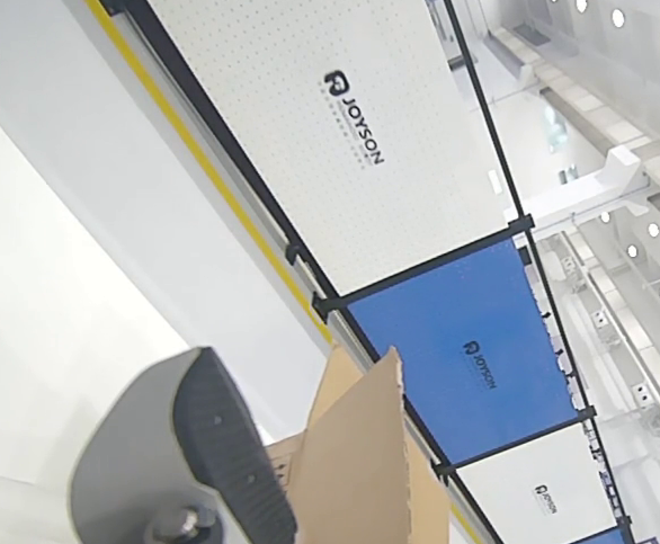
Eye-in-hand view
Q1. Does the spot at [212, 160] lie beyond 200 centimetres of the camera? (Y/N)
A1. Y.

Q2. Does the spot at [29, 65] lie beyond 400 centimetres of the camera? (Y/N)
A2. N.

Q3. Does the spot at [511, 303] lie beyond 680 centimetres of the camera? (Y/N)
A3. N.

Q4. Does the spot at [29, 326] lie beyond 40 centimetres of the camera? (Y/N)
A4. Y.

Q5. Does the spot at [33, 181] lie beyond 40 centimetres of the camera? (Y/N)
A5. Y.

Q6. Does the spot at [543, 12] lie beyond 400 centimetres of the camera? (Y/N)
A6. Y.

